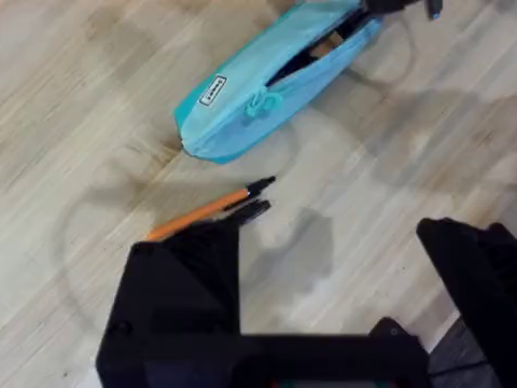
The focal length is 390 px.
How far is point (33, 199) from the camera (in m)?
0.387
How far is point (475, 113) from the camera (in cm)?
47.1
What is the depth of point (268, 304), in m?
0.418
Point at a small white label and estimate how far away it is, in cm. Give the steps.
Location: (215, 86)
Edges: (203, 103), (222, 77)
Span in pixels = √((222 − 203)² + (103 − 77)²) = 32 px
Actual span ≈ 3.1 cm
Distance from the camera = focal length × actual span / span in pixels = 390 × 3.1 / 32 = 37.8 cm
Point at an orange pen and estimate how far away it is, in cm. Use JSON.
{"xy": [225, 203], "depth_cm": 40.9}
